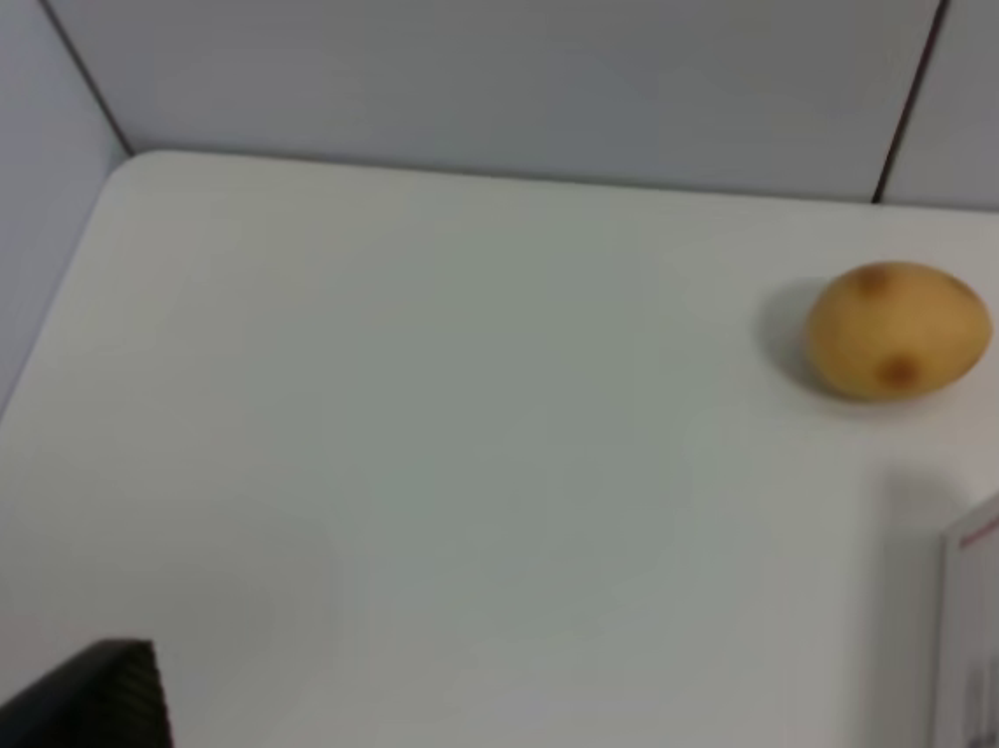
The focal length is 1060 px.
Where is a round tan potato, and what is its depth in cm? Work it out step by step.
Location: (894, 330)
Edges: (807, 331), (991, 331)
Span in the image = 991 - 807 = 184 px
Physical span ≈ 7.3 cm
Distance = focal length × physical span / span in the image = 1060 × 7.3 / 184 = 42.1 cm
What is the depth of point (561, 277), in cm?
50.4
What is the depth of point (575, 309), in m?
0.494
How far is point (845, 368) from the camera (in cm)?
43.9
